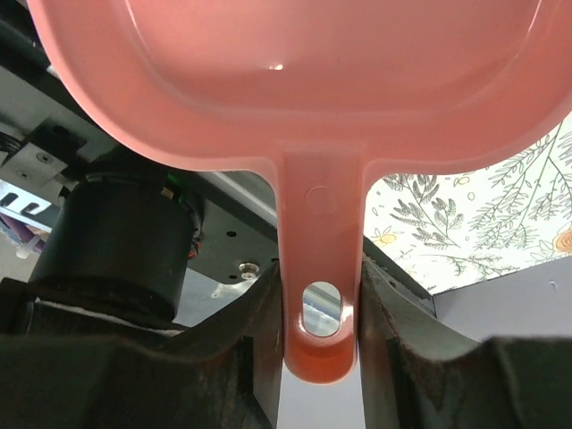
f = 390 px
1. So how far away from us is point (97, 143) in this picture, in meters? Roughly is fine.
I'd estimate 0.18 m.
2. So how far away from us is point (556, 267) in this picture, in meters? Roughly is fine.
I'd estimate 0.34 m.
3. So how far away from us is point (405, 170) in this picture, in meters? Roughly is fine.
I'd estimate 0.11 m.
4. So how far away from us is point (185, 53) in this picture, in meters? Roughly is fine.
I'd estimate 0.13 m.
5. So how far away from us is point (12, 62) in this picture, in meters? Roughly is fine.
I'd estimate 0.16 m.
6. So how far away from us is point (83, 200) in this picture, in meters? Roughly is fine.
I'd estimate 0.18 m.
